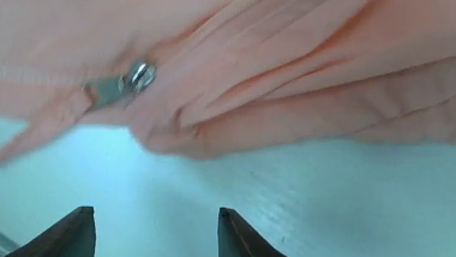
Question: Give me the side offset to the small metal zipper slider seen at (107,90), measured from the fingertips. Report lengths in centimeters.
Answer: Left 1.9 cm.

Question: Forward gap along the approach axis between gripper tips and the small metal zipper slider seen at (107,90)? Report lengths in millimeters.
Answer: ~53 mm.

